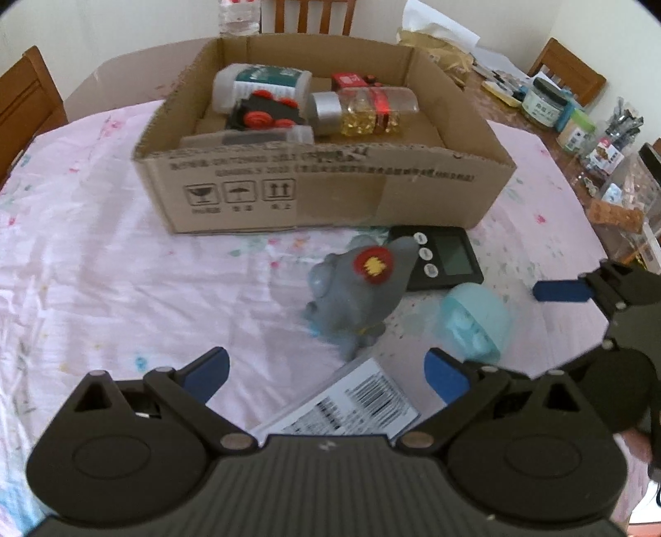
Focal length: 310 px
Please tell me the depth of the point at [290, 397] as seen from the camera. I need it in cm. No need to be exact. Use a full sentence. The depth of the point at [290, 397] is 17 centimeters.
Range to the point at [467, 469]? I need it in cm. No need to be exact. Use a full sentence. In camera coordinates, the point at [467, 469] has a depth of 5 centimeters.
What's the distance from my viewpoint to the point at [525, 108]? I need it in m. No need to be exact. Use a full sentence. The range from the camera to the point at [525, 108] is 0.40 meters.
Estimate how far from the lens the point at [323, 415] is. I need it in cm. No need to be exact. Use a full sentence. The z-distance from the camera to the point at [323, 415] is 15 centimeters.
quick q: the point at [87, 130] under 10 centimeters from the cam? No.
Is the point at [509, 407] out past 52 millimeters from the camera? Yes.
